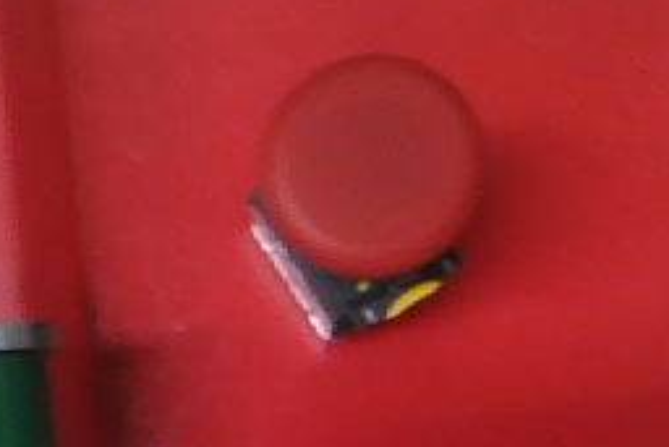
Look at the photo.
**Looking at the red button at (369, 192), how wide is it?**
3.7 centimetres

**I want to know how far the red button at (369, 192) is from the camera.**
21.7 centimetres

